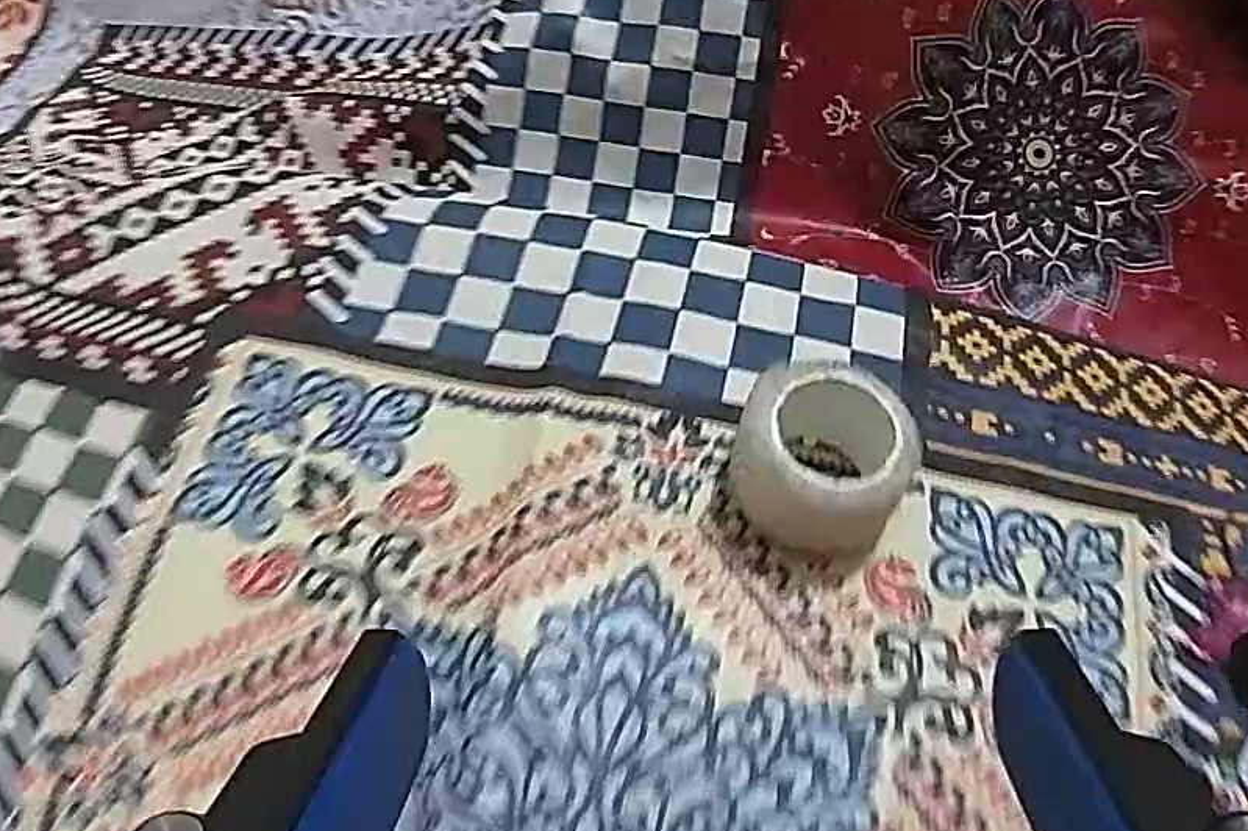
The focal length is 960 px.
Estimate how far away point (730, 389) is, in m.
0.230
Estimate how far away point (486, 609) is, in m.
0.189
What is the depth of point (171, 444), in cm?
20.3
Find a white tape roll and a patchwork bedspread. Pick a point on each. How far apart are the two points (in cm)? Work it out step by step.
White tape roll: pixel (828, 439), depth ≈ 20.5 cm
Patchwork bedspread: pixel (82, 333), depth ≈ 21.8 cm
Offset across the image ≈ 19.7 cm
Depth offset = 21.8 - 20.5 = 1.3 cm
Straight-line distance = √(offset across the image² + depth offset²) = √(19.7² + 1.3²) = 19.7 cm
